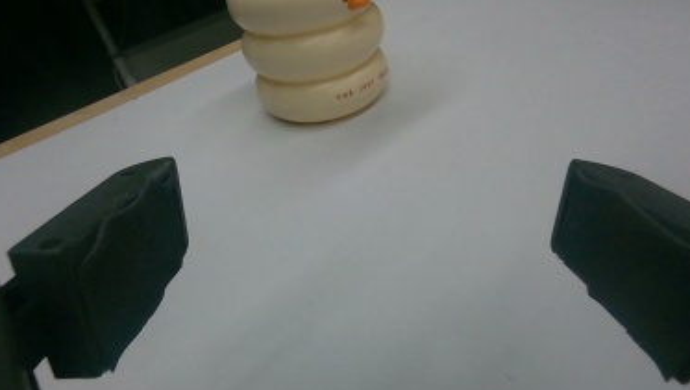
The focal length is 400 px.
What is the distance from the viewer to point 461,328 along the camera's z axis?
157 millimetres

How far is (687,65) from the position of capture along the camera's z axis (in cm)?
27.4

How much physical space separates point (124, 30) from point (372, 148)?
1.700m

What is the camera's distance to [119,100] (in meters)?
0.446

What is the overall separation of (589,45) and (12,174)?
0.473 meters

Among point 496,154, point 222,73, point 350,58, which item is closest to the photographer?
point 496,154

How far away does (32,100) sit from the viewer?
1395 mm

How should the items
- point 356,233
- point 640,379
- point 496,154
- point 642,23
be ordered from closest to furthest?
1. point 640,379
2. point 356,233
3. point 496,154
4. point 642,23

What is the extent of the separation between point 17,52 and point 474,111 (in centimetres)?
163.0

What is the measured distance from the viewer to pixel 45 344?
2.49 inches

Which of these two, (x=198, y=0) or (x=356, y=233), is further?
(x=198, y=0)

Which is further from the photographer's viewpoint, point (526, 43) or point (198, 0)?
point (198, 0)

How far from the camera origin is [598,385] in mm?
134

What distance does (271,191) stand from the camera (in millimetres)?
243

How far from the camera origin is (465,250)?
0.608 feet

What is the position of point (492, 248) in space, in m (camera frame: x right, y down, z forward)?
(0.067, 0.024, 0.184)

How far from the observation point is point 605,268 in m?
0.078

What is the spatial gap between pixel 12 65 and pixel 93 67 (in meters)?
0.244

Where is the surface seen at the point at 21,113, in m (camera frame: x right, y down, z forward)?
(-1.138, -0.286, 1.383)

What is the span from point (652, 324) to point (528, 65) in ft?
0.930

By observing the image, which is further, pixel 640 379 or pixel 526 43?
pixel 526 43

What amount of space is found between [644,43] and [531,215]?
22.0 centimetres

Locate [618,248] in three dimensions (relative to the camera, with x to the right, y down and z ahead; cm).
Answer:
(5.1, 1.0, 7.5)
